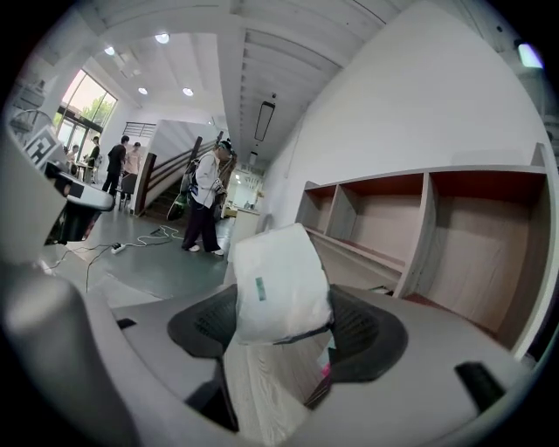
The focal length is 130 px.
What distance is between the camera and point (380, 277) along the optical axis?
1.150 feet

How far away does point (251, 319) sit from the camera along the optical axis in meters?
0.074

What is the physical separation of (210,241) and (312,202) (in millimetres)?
1673

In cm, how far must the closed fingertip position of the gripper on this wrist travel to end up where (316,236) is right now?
70.1

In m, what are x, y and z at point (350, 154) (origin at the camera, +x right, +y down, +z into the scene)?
(0.375, -0.363, 0.625)

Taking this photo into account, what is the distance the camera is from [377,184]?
0.352 m

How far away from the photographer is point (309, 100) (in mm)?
1622

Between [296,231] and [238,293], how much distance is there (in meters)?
0.062

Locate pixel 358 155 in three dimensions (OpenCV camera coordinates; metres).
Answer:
(0.386, -0.331, 0.568)

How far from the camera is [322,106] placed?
1.144 meters

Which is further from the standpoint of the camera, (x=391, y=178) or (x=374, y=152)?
(x=374, y=152)

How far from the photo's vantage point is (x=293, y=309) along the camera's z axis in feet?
0.239

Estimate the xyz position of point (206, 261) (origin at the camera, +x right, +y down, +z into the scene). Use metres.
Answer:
(-1.019, 0.542, 1.617)

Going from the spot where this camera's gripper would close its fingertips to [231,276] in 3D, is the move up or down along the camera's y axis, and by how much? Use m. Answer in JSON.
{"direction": "down", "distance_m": 0.225}

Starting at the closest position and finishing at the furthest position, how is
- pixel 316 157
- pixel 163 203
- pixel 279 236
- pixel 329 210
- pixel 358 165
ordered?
pixel 279 236
pixel 358 165
pixel 329 210
pixel 316 157
pixel 163 203

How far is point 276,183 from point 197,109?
452.9cm

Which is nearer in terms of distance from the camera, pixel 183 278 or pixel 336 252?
pixel 336 252

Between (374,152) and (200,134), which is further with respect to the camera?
(200,134)

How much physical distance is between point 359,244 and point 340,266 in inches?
5.29

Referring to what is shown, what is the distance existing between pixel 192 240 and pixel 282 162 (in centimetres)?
201.8

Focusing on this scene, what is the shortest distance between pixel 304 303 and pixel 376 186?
44.7 cm

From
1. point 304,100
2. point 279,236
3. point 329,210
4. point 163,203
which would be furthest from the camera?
point 163,203

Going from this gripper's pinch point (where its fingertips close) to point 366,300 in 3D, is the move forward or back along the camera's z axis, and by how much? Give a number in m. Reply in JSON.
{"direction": "back", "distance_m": 0.051}

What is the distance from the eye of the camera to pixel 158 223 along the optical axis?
2.072 meters

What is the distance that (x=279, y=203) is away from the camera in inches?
69.80

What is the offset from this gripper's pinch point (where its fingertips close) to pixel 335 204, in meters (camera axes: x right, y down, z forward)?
(0.213, -0.118, 0.372)

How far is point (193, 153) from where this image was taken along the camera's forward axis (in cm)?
380.0
